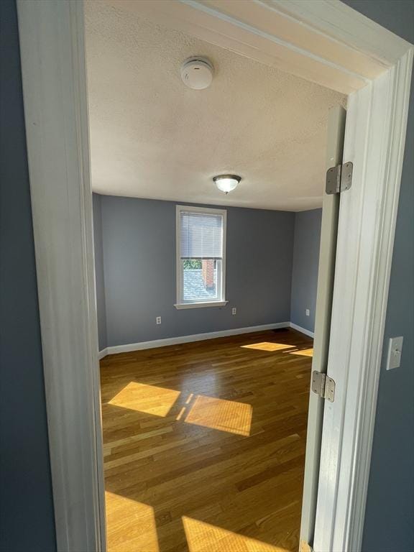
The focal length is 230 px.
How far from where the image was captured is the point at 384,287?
0.74 metres

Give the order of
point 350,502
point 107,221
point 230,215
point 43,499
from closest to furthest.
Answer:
point 43,499 < point 350,502 < point 107,221 < point 230,215

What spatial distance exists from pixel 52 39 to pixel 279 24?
0.49m

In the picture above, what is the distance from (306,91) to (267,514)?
2.36 meters

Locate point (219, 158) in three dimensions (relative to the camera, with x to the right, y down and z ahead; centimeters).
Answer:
(11, -99, 192)

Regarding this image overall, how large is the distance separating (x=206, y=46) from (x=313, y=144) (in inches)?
44.2

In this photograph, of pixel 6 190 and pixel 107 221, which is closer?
pixel 6 190

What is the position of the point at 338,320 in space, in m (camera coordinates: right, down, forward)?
(0.47, 0.16, 0.82)

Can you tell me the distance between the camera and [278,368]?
3107 millimetres

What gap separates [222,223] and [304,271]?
1891mm

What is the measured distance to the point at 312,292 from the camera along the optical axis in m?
4.27

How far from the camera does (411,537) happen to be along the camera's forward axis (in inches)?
40.8

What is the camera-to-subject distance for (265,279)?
4.52 m

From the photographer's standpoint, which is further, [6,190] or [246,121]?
[246,121]

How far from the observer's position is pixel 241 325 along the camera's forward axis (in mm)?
4395

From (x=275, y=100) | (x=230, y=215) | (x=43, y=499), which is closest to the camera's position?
(x=43, y=499)

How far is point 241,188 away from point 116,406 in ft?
9.32

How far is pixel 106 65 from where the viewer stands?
0.98 metres

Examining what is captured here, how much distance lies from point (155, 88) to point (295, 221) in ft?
13.4

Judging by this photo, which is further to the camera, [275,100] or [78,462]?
[275,100]

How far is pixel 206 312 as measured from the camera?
13.3ft

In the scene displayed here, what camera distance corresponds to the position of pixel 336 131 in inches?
31.6

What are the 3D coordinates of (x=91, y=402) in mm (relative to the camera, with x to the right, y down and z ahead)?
(-238, 262, 470)
